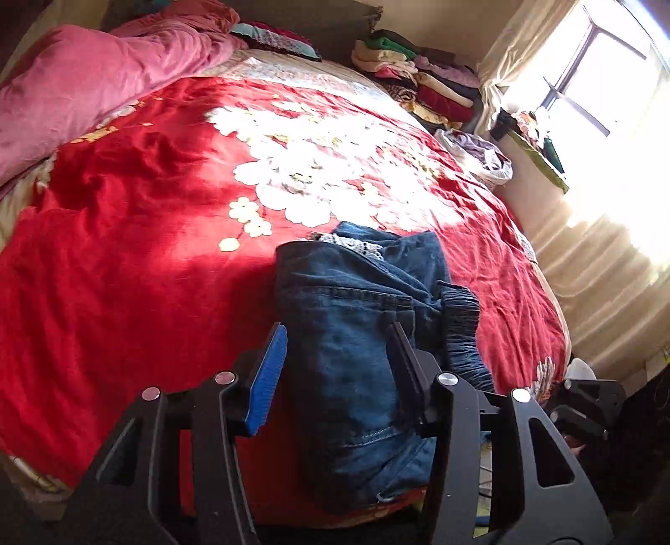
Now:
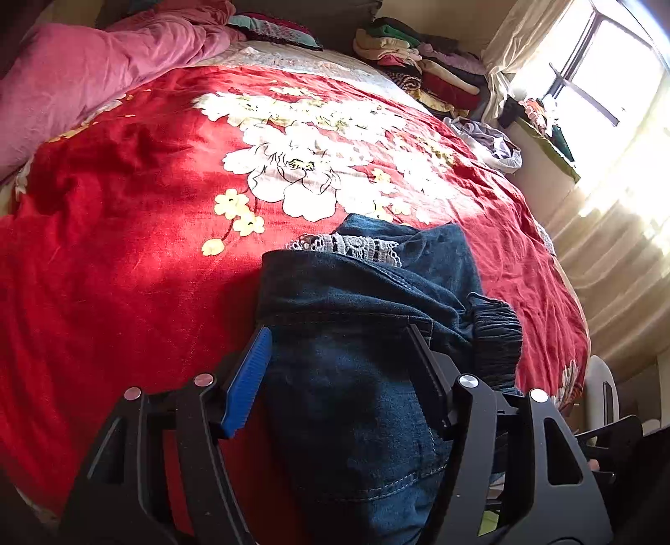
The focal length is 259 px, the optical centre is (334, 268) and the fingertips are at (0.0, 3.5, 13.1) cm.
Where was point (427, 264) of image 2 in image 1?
[405, 265]
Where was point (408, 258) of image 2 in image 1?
[388, 259]
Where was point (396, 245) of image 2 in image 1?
[380, 247]
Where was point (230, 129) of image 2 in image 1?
[239, 144]
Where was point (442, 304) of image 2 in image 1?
[416, 289]
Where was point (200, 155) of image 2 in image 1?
[215, 166]
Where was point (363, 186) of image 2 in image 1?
[354, 197]
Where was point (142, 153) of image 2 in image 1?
[164, 161]
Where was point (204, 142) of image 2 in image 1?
[218, 155]
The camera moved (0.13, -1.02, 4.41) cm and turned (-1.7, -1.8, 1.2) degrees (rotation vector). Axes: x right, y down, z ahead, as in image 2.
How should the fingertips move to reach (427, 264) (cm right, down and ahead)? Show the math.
Same point in image 1: (405, 265)
Lens distortion: too large to triangulate
Estimated depth ~ 18.7 cm
Right of the camera ~ 7.1 cm
Down from the camera ~ -0.3 cm
From the fingertips = (right, down, depth) - fingertips = (7.1, -0.3, 18.7) - (0.0, 3.5, 13.1) = (7.1, -3.8, 5.6) cm
Is that point where the fingertips would close? no
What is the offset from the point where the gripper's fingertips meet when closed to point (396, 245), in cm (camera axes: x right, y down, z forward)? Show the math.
Same point in image 1: (380, 247)
Lens distortion: too large to triangulate
Estimated depth ~ 17.6 cm
Right of the camera = (x - centre x) * depth / focal length = (396 - 334) * 17.6 / 259 = 4.2 cm
Down from the camera = (y - centre y) * depth / focal length = (245 - 268) * 17.6 / 259 = -1.6 cm
From the fingertips = (right, down, depth) - fingertips = (4.2, -1.6, 17.6) - (0.0, 3.5, 13.1) = (4.2, -5.1, 4.5) cm
Is that point where the fingertips would close? no
